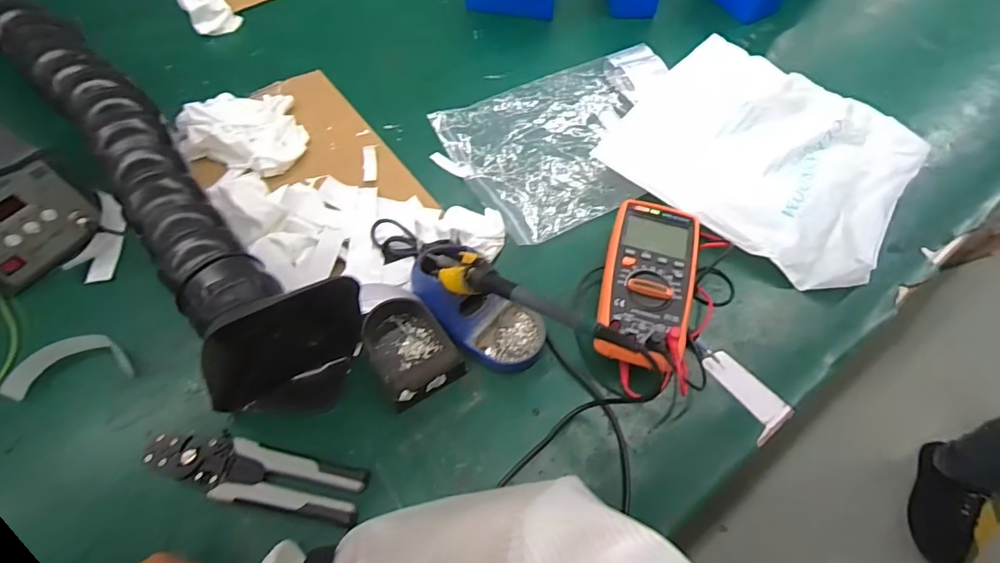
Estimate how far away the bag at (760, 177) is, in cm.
62.5
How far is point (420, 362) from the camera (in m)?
0.487
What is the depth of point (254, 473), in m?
0.431
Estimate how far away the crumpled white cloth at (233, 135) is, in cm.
66.9
